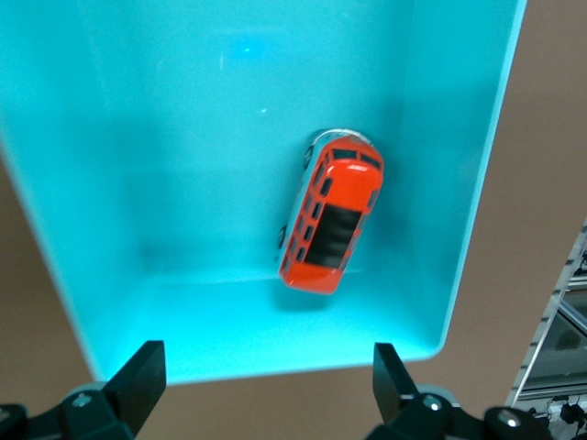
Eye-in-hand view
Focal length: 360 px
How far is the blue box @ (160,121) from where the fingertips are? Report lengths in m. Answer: 0.183 m
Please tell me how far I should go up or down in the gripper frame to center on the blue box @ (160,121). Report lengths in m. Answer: up by 0.121 m
